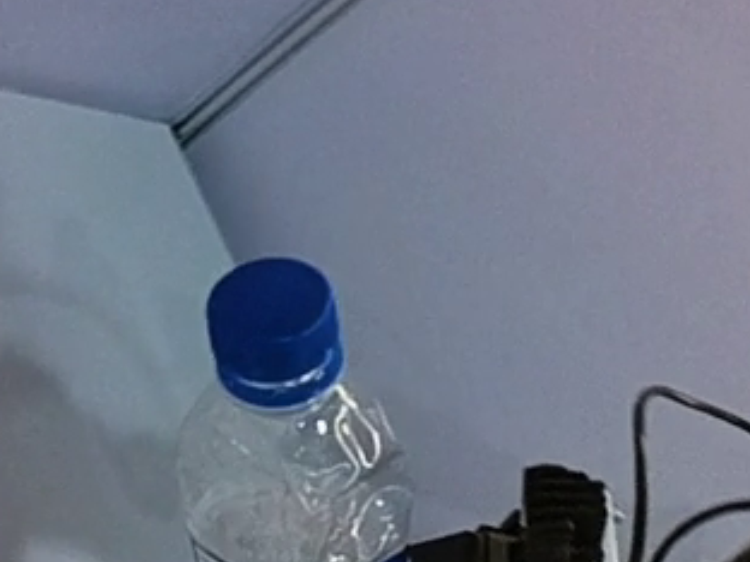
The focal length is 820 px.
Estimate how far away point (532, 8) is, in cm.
79.5
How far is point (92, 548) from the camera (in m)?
0.542
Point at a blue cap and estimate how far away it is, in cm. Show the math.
Location: (275, 327)
Edge pixels: (275, 258), (275, 409)
Span in pixels = 409 - 258 = 151 px
True span ≈ 3.6 cm
Distance from the camera = focal length · true span / span in pixels = 820 · 3.6 / 151 = 19.5 cm
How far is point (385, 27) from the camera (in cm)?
87.5
